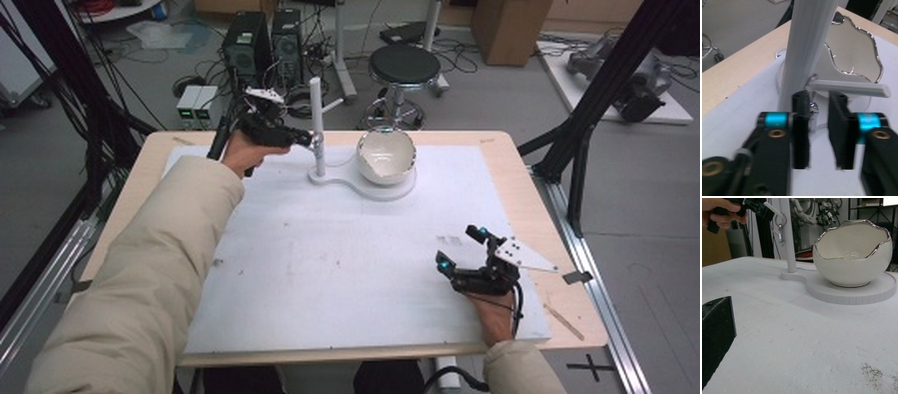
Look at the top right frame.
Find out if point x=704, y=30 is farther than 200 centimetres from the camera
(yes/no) no
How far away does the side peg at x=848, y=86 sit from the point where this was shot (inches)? around 3.4 inches
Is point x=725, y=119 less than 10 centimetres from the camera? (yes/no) no
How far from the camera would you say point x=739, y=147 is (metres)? around 0.222 metres
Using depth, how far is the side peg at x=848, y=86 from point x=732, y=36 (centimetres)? around 152.4 centimetres
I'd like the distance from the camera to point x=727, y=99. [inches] around 10.3 inches
